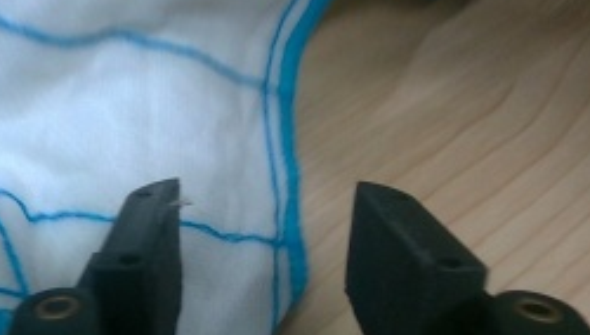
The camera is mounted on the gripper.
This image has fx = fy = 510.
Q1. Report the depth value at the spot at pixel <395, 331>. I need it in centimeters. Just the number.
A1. 8.0

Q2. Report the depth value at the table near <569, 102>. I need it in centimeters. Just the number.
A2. 16.3

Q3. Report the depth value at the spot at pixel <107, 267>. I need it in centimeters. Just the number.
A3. 6.6

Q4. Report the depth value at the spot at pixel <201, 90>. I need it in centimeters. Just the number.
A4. 12.9

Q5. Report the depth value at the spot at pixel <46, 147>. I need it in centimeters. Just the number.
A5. 10.6

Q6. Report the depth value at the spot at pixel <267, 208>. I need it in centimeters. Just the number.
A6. 12.0

